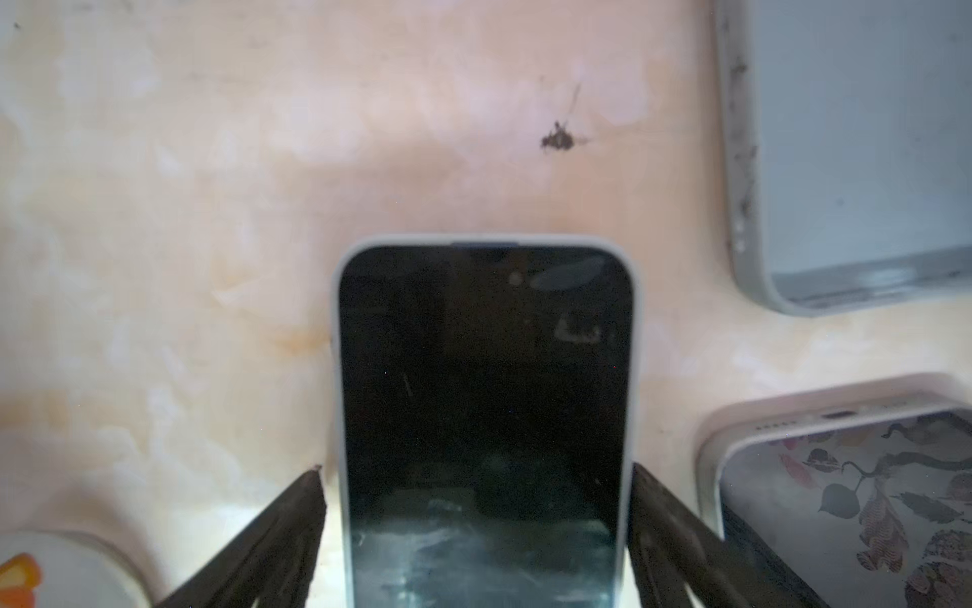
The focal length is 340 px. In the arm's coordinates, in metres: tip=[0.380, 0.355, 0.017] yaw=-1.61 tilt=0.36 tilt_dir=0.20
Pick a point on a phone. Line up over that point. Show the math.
Phone: at (484, 332)
Where the gripper would land: (468, 483)
Offset right in the picture ≈ 0.004 m
Offset up in the picture ≈ 0.042 m
Picture right, in the arm's axes = (cos(yaw), sin(yaw)) = (cos(-1.61), sin(-1.61)) = (-0.039, -0.999)
Picture up, in the arm's axes = (-sin(yaw), cos(yaw)) = (0.999, -0.039)
Move = offset right × picture right + offset up × picture up = 0.004 × (-0.039, -0.999) + 0.042 × (0.999, -0.039) = (0.042, -0.006) m
New position = tip + move = (0.380, 0.355) + (0.042, -0.006) = (0.422, 0.349) m
Length of the move = √(0.042² + (-0.006)²) = 0.042 m
Lined up to begin with (within 0.02 m)? 0.042 ≥ 0.02, so no
